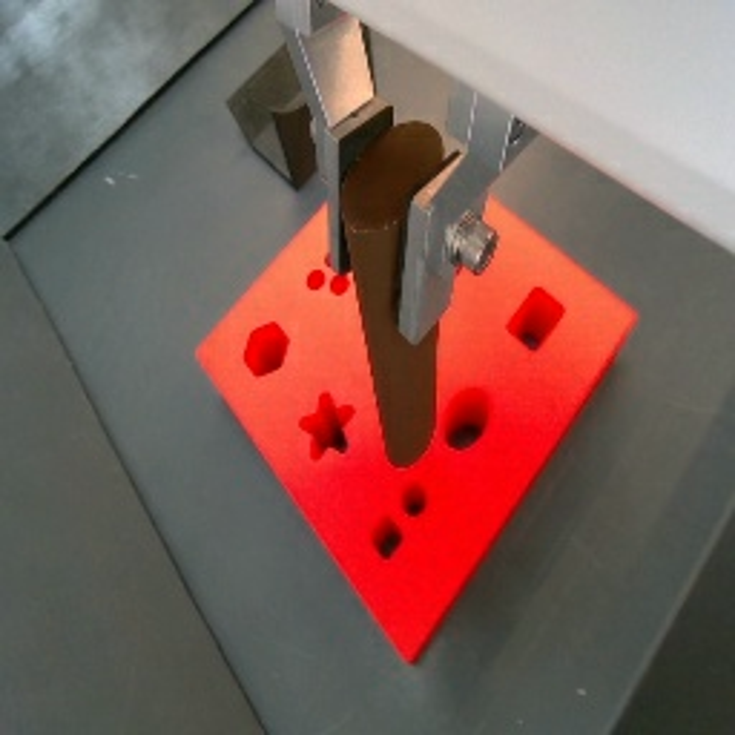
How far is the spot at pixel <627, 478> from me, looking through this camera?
Looks like 12.3in.
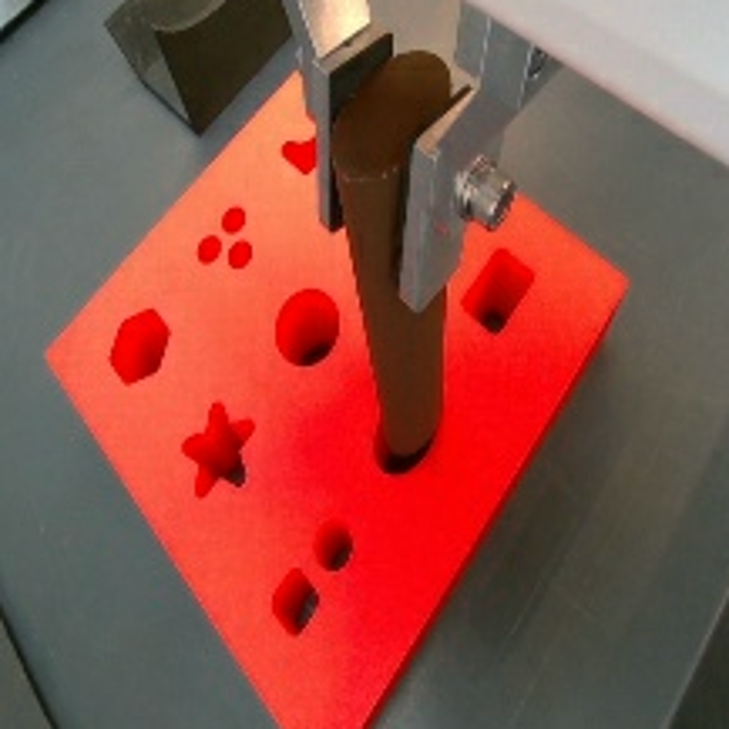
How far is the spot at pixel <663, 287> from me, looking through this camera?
Looks like 12.5in.
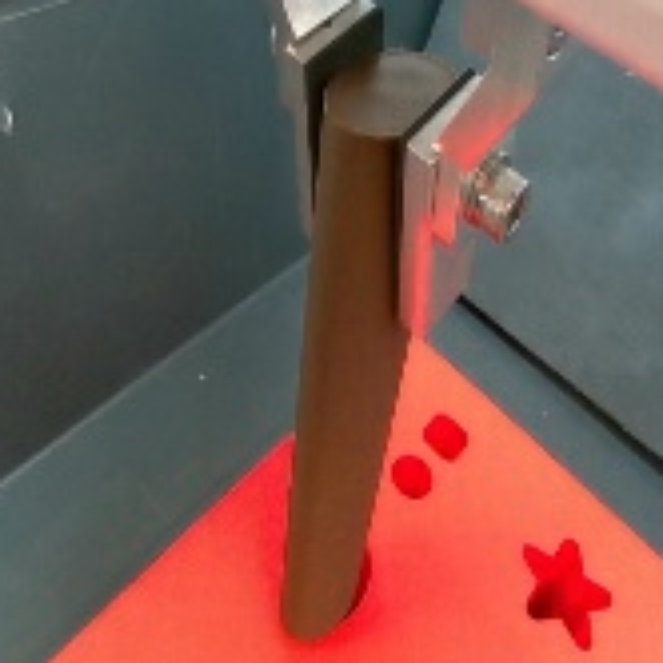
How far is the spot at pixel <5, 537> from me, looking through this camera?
Looks like 11.0in.
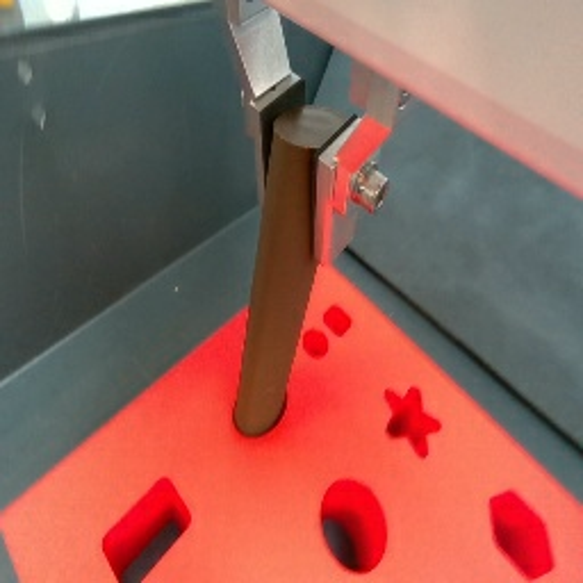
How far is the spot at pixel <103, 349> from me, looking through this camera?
Looks like 10.4in.
